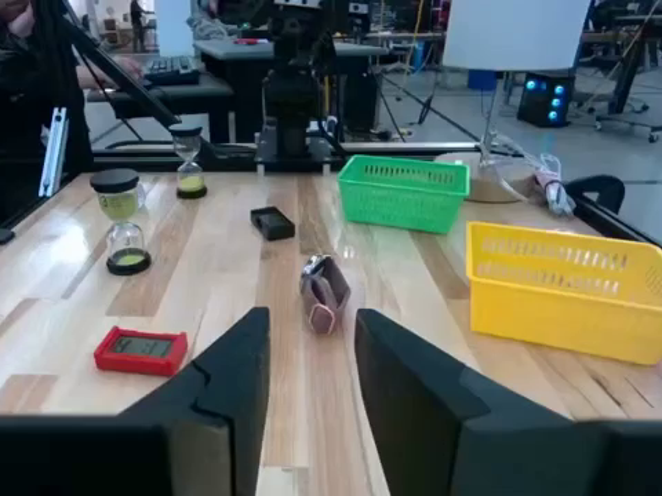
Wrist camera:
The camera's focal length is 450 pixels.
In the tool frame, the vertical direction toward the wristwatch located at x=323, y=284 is down.
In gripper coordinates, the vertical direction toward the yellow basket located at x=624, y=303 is down.
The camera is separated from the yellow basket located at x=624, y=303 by 30.8 cm.
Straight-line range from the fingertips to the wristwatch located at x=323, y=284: 28.2 cm.
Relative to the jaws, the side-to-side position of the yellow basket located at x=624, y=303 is 23.3 cm right.
